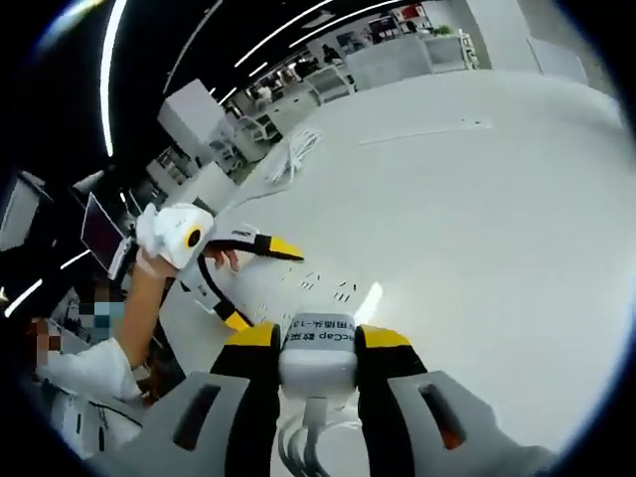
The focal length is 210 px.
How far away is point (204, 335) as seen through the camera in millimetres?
296

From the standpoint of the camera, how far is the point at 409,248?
0.212 meters

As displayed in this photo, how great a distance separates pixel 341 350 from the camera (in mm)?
84

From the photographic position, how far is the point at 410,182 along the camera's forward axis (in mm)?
273

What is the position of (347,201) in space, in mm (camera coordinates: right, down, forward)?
(45, -55, 321)

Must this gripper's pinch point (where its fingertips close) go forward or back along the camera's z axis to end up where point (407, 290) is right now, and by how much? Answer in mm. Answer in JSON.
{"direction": "forward", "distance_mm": 57}

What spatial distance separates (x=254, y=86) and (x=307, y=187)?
17.189 ft

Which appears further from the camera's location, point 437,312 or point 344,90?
point 344,90

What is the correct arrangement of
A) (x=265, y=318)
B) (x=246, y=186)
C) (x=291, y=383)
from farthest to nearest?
(x=246, y=186) → (x=265, y=318) → (x=291, y=383)

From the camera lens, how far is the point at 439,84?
1.552ft

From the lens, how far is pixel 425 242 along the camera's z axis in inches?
8.08

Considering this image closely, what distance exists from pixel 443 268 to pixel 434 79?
770 mm

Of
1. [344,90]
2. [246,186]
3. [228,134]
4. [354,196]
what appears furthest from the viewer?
[228,134]

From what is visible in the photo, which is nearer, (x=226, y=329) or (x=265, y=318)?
(x=265, y=318)

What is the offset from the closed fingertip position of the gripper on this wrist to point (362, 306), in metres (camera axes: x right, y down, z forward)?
(0.031, 0.012, 0.064)

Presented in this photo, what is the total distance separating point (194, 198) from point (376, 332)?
214.5 centimetres

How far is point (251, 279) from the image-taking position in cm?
27.4

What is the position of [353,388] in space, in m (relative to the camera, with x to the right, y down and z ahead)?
(0.017, 0.072, 0.080)

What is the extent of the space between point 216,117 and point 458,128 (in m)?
4.832

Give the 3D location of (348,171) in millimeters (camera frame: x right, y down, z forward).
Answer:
(55, -121, 376)

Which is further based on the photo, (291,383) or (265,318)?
(265,318)

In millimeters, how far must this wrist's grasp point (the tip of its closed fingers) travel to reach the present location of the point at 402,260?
115

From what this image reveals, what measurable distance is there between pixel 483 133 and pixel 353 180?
0.865 feet

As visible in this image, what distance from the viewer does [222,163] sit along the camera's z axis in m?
3.929

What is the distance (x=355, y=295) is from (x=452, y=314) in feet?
0.316

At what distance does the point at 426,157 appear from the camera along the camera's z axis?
0.289m

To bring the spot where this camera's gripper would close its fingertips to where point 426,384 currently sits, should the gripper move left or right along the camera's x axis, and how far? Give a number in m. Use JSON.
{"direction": "right", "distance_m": 0.025}
